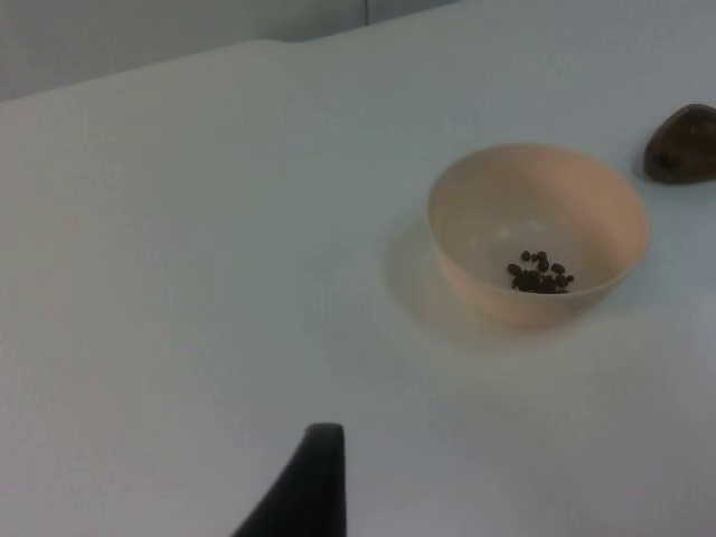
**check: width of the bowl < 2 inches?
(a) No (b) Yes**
(a) No

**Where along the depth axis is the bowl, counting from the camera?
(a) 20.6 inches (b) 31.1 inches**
(a) 20.6 inches

